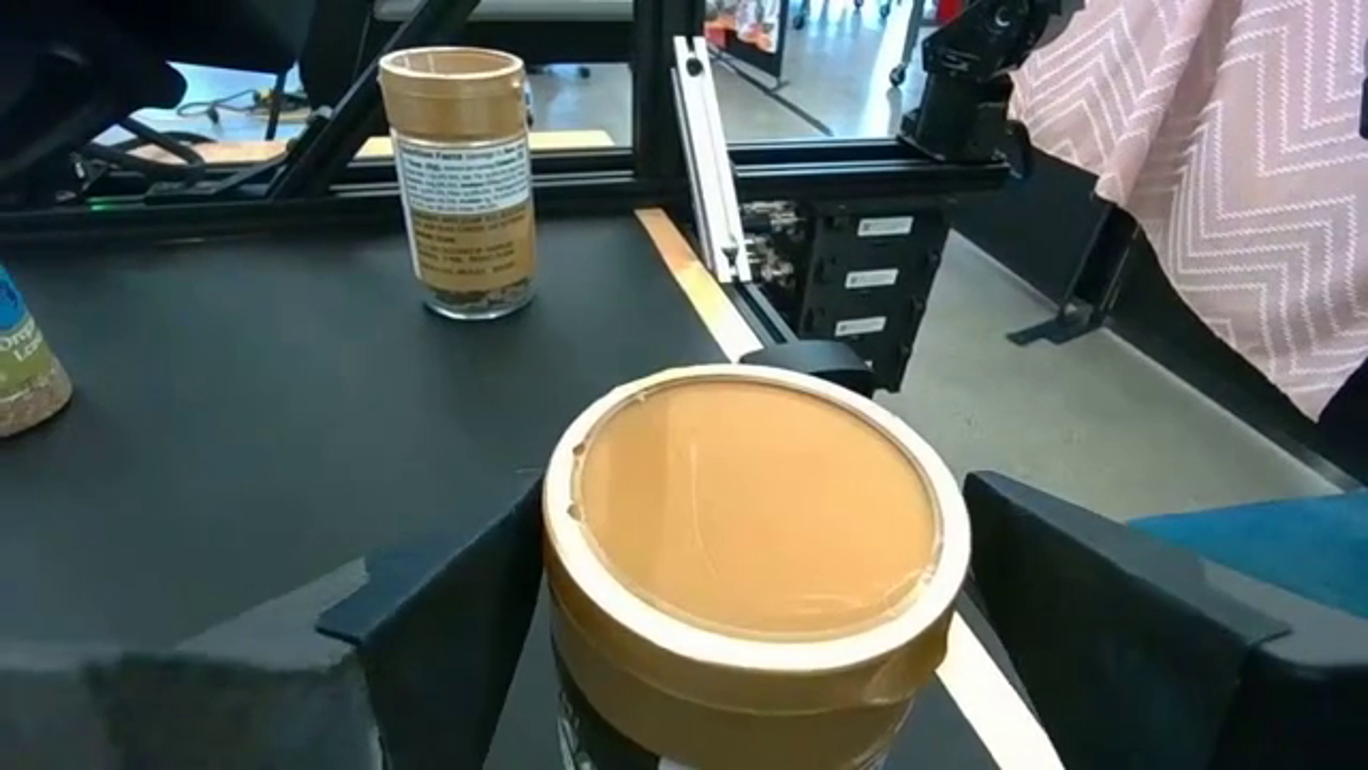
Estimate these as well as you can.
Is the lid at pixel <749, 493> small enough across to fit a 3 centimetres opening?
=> no
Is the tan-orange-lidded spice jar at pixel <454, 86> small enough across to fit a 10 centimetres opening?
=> yes
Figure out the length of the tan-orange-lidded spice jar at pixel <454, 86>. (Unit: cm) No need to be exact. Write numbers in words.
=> twelve centimetres
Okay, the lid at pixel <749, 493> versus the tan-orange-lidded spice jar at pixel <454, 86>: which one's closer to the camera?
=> the lid
